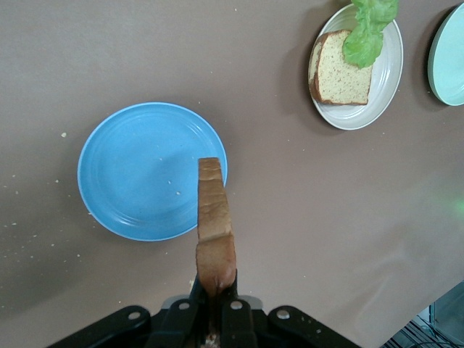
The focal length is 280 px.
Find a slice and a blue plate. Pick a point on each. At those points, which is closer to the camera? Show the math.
Slice: pixel (338, 83), depth ≈ 44.3 cm
Blue plate: pixel (138, 170), depth ≈ 39.2 cm
Compare the depths: 39.2 < 44.3
Closer to the camera: blue plate
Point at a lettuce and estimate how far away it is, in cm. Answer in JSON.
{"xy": [363, 43], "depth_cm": 43.1}
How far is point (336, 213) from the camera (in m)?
0.58
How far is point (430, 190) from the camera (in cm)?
68.6
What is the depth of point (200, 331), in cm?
12.5
